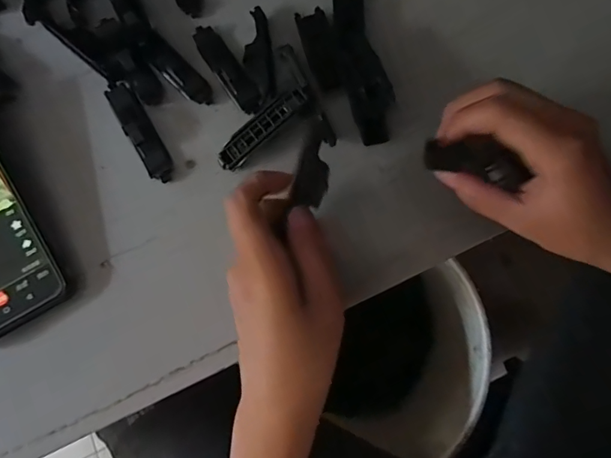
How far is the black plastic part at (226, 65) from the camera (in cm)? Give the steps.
Opposite edges: (196, 27), (257, 110)
Actual size ≈ 7.5 cm
Apparent size = √((257 - 196)² + (110 - 27)²) = 103 px
Focal length ≈ 450 px
Distance from the camera = focal length × actual size / apparent size = 450 × 7.5 / 103 = 32.8 cm
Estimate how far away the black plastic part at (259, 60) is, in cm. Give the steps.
Opposite edges: (255, 7), (263, 102)
Actual size ≈ 6.9 cm
Apparent size = √((263 - 255)² + (102 - 7)²) = 95 px
Distance from the camera = focal length × actual size / apparent size = 450 × 6.9 / 95 = 32.7 cm
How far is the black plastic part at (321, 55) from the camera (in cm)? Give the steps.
Opposite edges: (315, 8), (339, 90)
Actual size ≈ 6.2 cm
Apparent size = √((339 - 315)² + (90 - 8)²) = 85 px
Distance from the camera = focal length × actual size / apparent size = 450 × 6.2 / 85 = 32.8 cm
